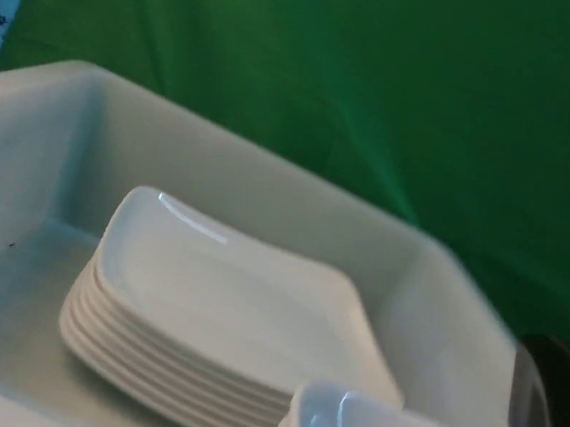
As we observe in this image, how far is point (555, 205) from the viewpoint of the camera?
0.648 metres

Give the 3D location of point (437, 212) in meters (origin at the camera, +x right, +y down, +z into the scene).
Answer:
(0.155, -0.001, 0.655)

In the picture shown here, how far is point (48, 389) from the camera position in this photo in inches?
16.29

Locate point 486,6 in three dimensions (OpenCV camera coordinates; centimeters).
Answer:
(18.8, -19.4, 60.1)

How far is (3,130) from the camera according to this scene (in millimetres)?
416

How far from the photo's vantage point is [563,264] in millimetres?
663

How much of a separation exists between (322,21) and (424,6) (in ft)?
0.316

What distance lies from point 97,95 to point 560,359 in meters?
0.541

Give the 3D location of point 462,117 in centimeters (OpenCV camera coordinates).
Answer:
(17.4, -9.4, 62.9)

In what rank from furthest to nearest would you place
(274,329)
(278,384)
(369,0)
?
(369,0) → (274,329) → (278,384)

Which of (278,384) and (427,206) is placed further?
(427,206)

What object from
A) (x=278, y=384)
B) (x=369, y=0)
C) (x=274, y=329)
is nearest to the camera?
(x=278, y=384)

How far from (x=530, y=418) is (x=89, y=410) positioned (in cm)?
36.2

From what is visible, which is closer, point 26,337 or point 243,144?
point 26,337

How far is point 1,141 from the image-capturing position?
0.422 metres

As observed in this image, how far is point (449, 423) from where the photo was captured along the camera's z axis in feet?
1.457

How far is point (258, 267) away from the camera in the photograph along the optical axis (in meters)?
0.583

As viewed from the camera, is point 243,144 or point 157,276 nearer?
point 157,276

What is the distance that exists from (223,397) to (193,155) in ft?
0.881

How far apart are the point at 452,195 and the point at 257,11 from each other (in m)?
0.262

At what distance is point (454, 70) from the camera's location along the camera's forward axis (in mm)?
618

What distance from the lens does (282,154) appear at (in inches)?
25.40

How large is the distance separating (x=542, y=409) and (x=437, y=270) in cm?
51.2
